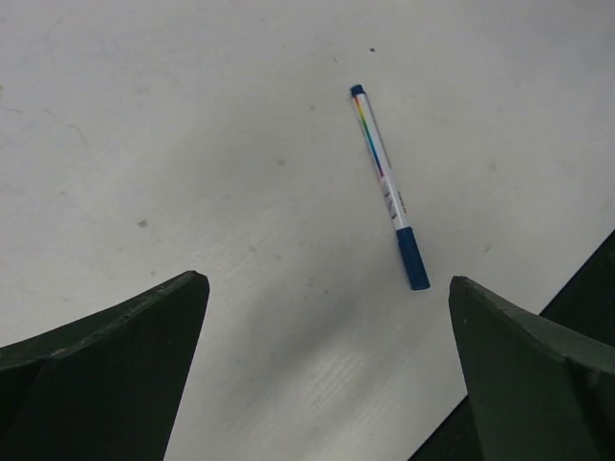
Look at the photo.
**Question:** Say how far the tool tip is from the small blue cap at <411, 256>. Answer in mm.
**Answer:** 129 mm

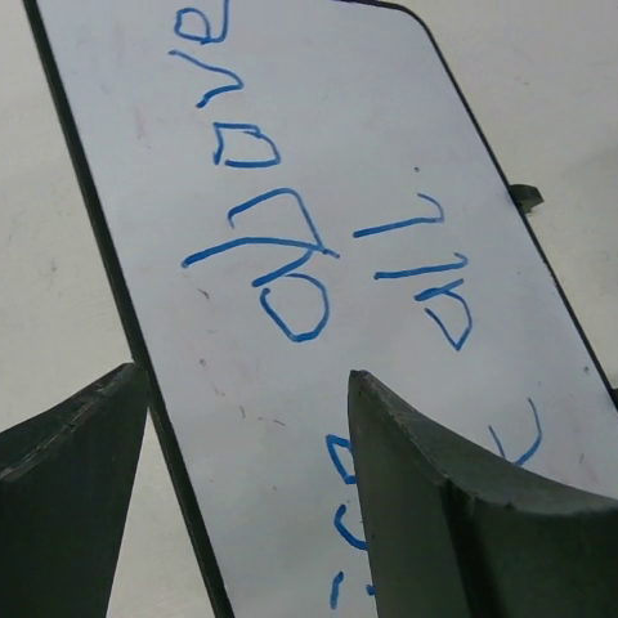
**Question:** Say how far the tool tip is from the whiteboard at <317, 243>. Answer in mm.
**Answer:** 152 mm

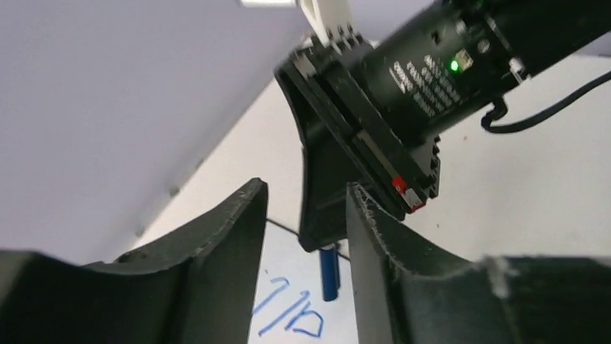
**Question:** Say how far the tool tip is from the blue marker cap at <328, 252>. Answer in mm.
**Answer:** 114 mm

